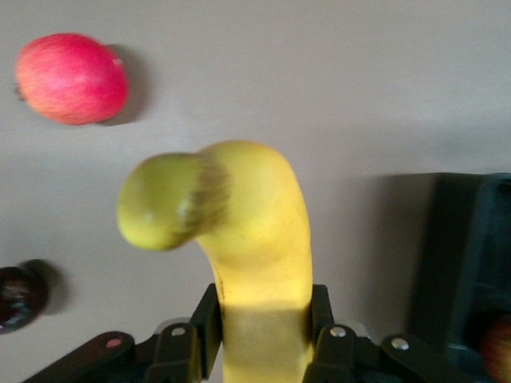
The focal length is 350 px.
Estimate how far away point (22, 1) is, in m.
0.320
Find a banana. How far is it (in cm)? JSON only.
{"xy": [230, 195], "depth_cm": 9.4}
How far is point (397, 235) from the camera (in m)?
0.347
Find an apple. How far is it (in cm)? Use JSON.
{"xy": [71, 77], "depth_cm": 26.4}
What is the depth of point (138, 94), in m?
0.331
